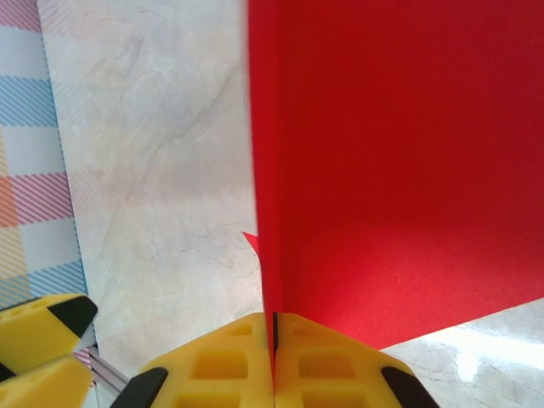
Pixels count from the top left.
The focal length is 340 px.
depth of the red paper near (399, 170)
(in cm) 19.0
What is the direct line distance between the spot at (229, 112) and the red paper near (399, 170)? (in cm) 15.7
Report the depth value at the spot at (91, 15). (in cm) 43.4
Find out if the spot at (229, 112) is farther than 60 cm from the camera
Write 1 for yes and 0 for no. 0
